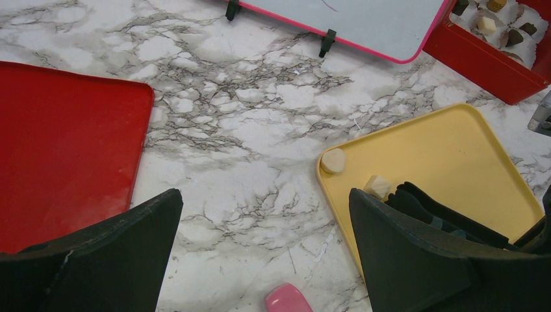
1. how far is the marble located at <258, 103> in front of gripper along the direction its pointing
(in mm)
Roughly 234 millimetres.
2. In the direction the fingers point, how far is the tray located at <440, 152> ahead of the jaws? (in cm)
About 19.8 centimetres along the axis.
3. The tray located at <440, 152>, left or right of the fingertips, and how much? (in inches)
Probably 10.1 inches to the right.
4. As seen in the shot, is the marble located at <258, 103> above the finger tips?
Yes.
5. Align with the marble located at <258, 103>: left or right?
Should be left.
